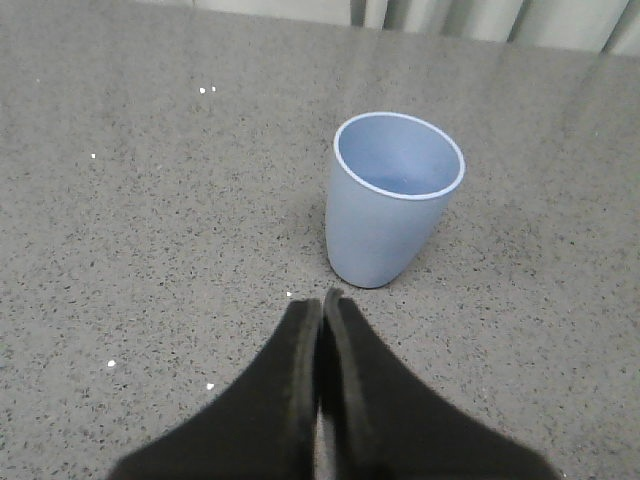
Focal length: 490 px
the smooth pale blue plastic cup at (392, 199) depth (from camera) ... 0.259 m
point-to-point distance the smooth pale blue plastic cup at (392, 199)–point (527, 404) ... 0.159 m
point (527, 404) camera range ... 0.303 m
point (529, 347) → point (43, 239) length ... 0.335 m
